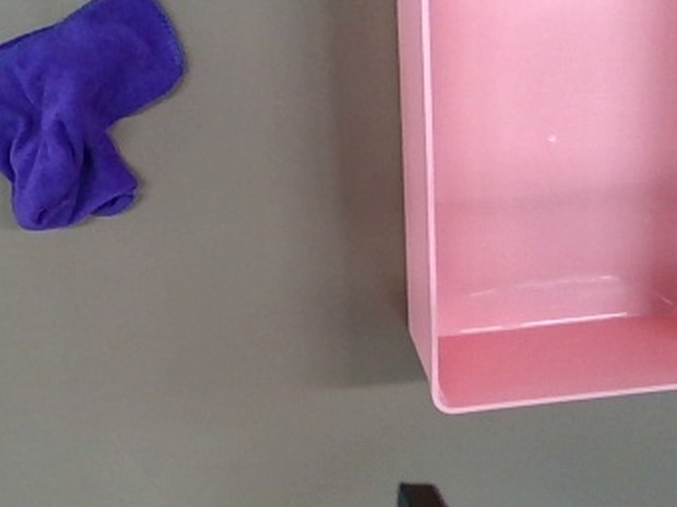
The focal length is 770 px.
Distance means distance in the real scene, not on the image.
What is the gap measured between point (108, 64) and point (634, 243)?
1.383 feet

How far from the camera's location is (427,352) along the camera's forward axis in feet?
1.796

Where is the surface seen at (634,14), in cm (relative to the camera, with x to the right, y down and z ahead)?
(21.0, -17.2, 57.8)

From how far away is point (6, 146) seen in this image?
0.518 metres

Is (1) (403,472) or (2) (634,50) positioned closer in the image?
(2) (634,50)

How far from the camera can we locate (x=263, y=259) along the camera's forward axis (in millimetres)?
592

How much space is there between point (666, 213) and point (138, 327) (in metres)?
0.418

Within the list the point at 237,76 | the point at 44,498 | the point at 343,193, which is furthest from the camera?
the point at 44,498

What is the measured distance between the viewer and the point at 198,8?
0.527 metres

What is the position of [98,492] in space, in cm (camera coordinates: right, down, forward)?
(-20.1, 20.1, 63.2)

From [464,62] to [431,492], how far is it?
0.466m

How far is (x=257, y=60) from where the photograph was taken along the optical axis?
0.545m

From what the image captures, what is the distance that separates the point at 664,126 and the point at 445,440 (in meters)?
0.301

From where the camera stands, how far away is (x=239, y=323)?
1.986 ft

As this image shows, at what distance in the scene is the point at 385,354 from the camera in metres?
0.633

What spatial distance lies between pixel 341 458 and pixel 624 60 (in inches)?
14.97

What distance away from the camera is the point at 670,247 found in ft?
2.100

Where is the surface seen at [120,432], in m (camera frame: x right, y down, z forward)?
(-0.178, 0.147, 0.619)

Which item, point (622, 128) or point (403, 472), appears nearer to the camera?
point (622, 128)

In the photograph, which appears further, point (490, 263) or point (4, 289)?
point (490, 263)

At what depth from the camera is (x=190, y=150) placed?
1.828ft

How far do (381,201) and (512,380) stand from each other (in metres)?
0.159

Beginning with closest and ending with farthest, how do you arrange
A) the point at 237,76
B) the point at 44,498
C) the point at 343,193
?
the point at 237,76 < the point at 343,193 < the point at 44,498
